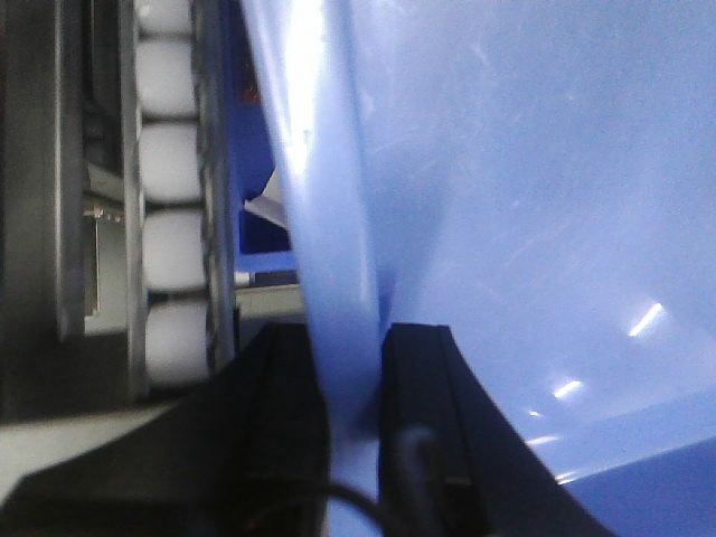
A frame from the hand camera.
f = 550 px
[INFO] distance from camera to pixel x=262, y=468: 70 millimeters.
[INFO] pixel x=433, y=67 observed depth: 141 millimeters.
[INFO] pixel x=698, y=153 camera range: 172 millimeters.
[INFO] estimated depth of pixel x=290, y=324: 109 millimeters.
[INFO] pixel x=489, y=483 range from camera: 65 millimeters.
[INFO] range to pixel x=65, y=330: 216 millimeters.
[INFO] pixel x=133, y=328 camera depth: 186 millimeters.
